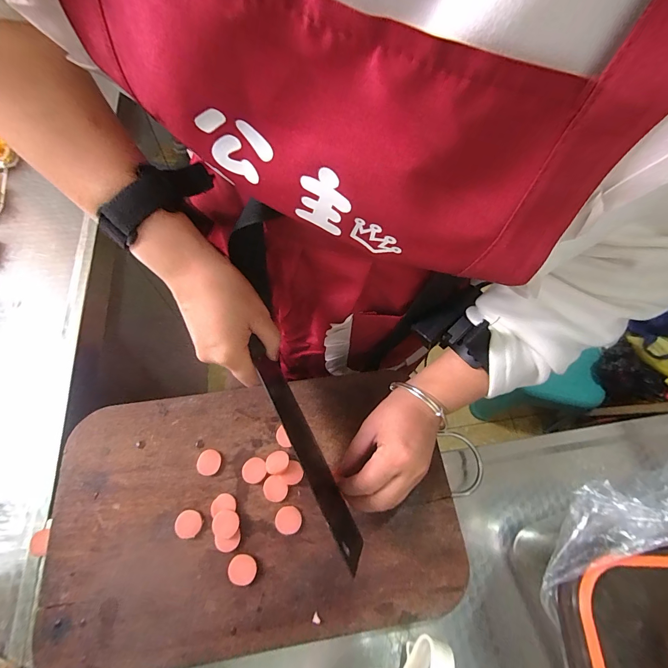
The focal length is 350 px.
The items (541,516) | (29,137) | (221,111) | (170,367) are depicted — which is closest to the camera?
(221,111)

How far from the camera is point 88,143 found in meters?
0.216

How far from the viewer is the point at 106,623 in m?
0.281

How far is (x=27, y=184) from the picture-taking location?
19.44 inches

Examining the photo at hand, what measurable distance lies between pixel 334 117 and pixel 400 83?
1.31 inches

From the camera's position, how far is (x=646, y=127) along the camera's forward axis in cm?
13.4

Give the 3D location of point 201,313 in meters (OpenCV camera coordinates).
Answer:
(-0.097, -0.015, 0.251)

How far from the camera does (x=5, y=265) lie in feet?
1.460

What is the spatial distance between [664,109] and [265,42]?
14.9 centimetres

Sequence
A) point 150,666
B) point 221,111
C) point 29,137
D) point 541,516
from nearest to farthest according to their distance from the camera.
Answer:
point 221,111 < point 29,137 < point 150,666 < point 541,516

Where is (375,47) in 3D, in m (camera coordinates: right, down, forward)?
(0.014, -0.099, 0.118)

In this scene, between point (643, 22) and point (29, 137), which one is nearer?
point (643, 22)

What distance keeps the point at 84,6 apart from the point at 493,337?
0.312 m

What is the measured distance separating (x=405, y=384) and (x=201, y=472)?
0.682 ft

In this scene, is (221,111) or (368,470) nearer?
(221,111)

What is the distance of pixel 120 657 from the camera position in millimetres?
273

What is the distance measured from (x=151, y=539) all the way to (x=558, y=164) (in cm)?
39.1

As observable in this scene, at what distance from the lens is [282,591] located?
29.6cm

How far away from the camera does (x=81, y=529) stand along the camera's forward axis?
0.306m

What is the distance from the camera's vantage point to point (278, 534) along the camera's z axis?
0.312 meters

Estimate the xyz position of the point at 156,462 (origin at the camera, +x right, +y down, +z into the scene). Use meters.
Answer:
(-0.170, 0.122, 0.330)

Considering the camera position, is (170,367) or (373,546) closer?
(373,546)

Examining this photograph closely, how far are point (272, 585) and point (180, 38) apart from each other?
1.213ft
